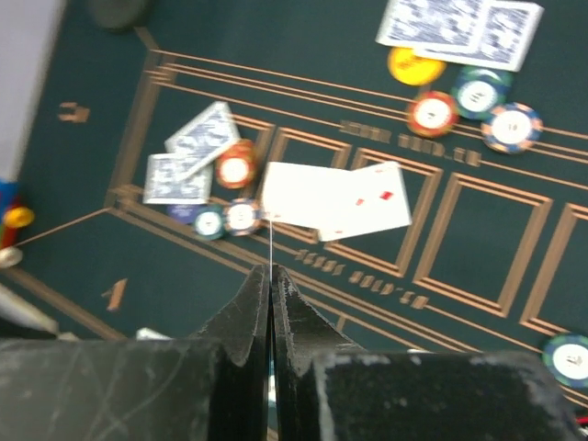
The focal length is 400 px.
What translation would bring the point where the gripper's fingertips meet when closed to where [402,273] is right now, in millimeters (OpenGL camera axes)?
(112, -22, -235)

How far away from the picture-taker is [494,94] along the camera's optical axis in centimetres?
35.2

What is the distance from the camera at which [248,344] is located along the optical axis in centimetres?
7.5

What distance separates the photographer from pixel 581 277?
1.086ft

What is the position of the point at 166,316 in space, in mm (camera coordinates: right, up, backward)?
(-156, -118, -479)

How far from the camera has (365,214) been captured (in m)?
0.398

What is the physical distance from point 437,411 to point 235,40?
0.499m

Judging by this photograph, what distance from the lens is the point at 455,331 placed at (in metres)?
0.362

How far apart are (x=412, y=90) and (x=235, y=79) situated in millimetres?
201

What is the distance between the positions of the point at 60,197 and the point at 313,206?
389 mm

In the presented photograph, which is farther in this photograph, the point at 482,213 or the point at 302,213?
the point at 302,213

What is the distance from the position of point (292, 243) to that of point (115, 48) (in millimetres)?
378

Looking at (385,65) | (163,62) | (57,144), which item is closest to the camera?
(385,65)

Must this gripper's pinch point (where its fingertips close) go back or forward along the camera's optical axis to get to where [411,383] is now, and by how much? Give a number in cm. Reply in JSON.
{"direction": "back", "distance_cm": 11.5}

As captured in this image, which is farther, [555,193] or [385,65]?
[385,65]

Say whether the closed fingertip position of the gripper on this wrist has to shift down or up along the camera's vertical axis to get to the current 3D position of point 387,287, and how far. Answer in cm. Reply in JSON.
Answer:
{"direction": "down", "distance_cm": 3.6}

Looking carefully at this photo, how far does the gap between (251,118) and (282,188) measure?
0.091 meters

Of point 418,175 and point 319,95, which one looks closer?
point 418,175

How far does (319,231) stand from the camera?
41.5 cm

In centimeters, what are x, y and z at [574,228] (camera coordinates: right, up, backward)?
(23.0, -0.6, -33.5)

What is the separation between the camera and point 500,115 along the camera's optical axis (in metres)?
0.343

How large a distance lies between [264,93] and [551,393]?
449 mm

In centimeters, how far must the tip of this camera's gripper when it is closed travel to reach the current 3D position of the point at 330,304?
26.9

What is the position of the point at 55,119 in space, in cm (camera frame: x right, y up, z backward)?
(-35.7, 15.1, -57.7)

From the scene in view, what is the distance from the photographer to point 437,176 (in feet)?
1.235

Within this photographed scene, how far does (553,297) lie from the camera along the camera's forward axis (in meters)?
0.337

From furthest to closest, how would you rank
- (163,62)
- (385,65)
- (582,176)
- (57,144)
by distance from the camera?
1. (57,144)
2. (163,62)
3. (385,65)
4. (582,176)
